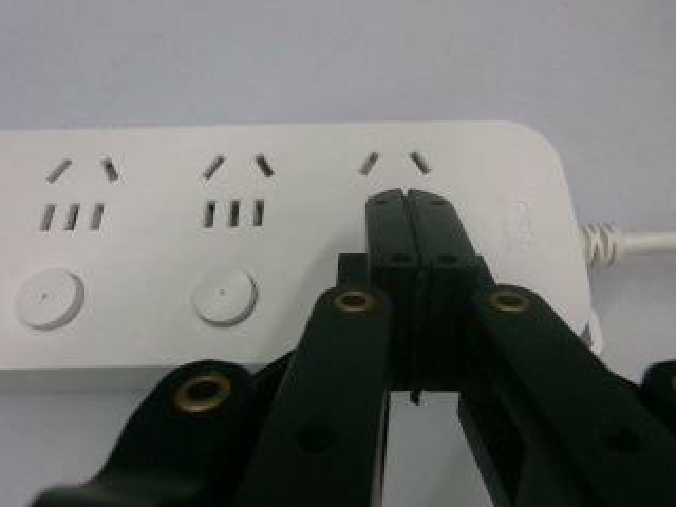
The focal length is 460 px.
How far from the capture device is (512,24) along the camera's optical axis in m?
0.182

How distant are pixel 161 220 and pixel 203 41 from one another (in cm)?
10.1

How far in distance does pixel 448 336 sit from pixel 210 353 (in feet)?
0.182

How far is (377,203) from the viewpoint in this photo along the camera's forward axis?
105 millimetres

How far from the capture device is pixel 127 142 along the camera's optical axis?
0.432ft

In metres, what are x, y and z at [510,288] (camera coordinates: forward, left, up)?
(0.078, -0.030, -0.006)

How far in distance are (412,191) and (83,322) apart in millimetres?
84

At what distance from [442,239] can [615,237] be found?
0.219 ft

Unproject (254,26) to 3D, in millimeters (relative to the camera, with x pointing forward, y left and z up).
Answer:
(189, 33, 92)

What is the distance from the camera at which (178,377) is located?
0.066 m

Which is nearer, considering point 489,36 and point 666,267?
point 666,267

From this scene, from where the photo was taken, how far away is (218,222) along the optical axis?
0.120m

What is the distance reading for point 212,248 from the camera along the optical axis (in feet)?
0.386

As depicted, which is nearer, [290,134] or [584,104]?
[290,134]

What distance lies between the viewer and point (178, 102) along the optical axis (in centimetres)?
17.5

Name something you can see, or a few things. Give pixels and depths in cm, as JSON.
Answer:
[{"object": "power strip", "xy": [243, 243], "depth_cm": 11.8}]

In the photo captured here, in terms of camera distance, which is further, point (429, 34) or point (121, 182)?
point (429, 34)

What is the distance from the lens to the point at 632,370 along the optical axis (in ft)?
0.417
